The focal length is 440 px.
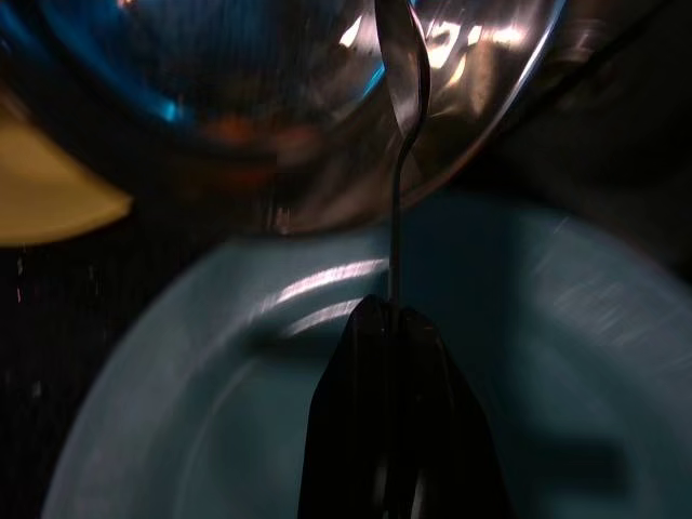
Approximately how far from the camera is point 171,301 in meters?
0.141

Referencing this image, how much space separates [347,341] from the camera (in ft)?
0.282

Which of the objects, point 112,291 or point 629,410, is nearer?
point 629,410

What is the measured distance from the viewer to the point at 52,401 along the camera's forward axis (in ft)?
0.525

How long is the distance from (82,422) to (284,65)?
0.132m

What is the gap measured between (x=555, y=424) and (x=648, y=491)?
0.086ft

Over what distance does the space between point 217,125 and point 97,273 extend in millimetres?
78

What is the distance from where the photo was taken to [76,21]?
5.75 inches

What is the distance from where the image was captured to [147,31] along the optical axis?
14.7 centimetres

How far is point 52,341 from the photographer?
0.166 m

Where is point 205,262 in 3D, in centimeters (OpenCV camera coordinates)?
(-4.7, 0.2, 14.2)

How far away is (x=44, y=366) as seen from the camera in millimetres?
164

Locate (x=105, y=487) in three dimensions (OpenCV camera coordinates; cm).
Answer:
(-7.4, 7.0, 13.0)

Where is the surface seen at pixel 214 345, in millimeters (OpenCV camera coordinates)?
(-45, 30, 144)

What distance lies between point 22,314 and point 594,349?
0.203m

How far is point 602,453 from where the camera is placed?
0.396 ft

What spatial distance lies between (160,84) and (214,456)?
0.421 ft

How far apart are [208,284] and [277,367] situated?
3.6cm

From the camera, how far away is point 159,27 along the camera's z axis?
146mm
